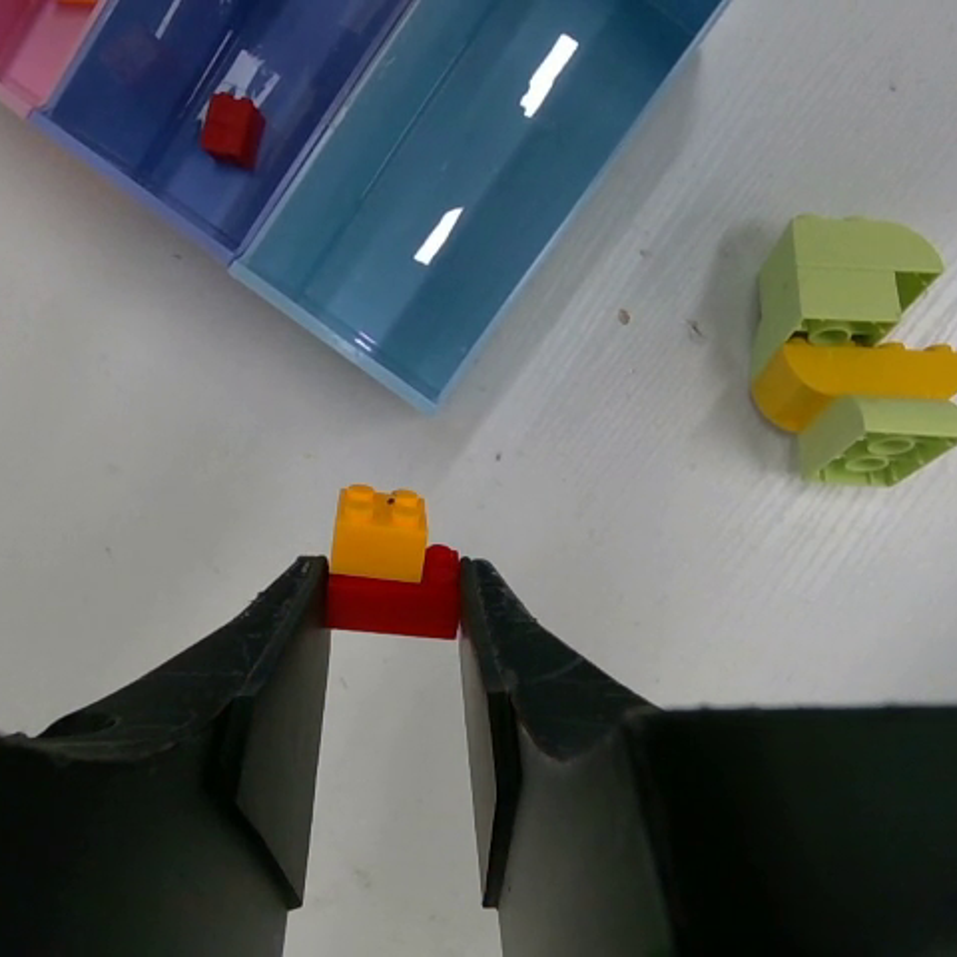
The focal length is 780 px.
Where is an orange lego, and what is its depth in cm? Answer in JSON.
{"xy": [379, 539], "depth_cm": 13.3}
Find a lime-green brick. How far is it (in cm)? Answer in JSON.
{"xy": [866, 439], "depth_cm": 25.0}
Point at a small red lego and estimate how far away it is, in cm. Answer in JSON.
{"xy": [232, 128], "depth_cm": 27.9}
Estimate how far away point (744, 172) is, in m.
0.286
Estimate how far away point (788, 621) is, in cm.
30.2
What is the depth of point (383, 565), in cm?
13.4
